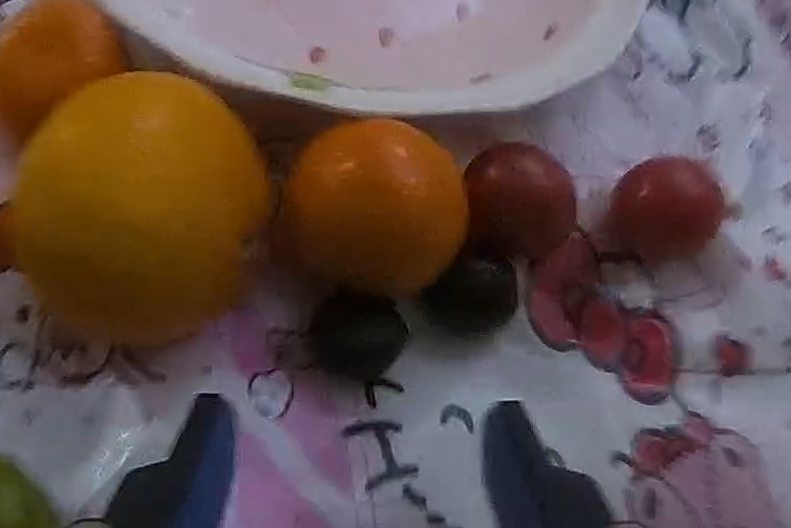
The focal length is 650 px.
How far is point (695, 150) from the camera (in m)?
0.194
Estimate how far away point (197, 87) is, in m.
0.139
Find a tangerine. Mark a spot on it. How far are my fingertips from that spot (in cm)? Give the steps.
Where the fingertips would meet: pixel (354, 419), depth ≈ 13.1 cm
Tangerine: pixel (372, 199), depth ≈ 14.2 cm
Ahead = object depth - fingertip depth = 14.2 - 13.1 = 1.1 cm
Right of the fingertips ≈ 0.4 cm
Down from the fingertips ≈ -4.6 cm
Straight-line distance = sqrt(ahead^2 + right^2 + down^2) = sqrt(1.1^2 + 0.4^2 + (-4.6)^2) = 4.7 cm
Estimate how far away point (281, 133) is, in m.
0.162
